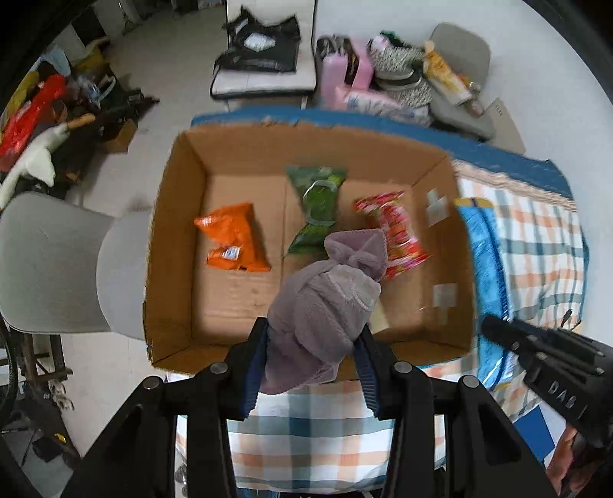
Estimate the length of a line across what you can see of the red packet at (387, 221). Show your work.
True size: about 10.7 cm
Edge pixels: (376, 194), (408, 270)
Size in the image = sqrt((408 - 376)^2 + (270 - 194)^2) = 82 px
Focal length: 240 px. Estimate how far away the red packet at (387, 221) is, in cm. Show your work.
Depth = focal length * true size / size in the image = 240 * 10.7 / 82 = 31.3 cm
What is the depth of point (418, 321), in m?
0.300
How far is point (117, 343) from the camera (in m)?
0.858
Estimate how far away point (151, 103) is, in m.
1.088
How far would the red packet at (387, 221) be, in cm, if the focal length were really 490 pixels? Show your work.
Depth = focal length * true size / size in the image = 490 * 10.7 / 82 = 63.9 cm
